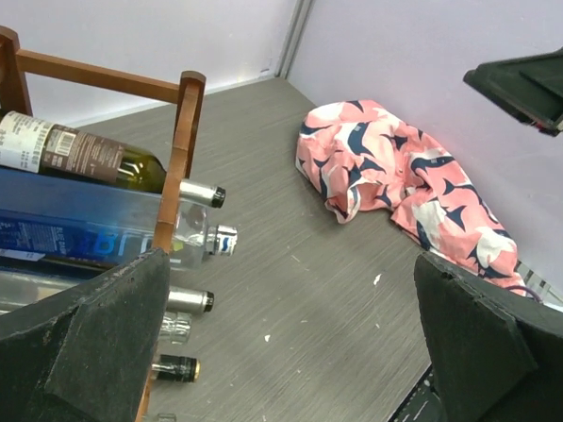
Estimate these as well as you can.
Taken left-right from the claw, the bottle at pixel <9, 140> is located 30.2 cm left.
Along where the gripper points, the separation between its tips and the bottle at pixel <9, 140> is 24.7 cm.
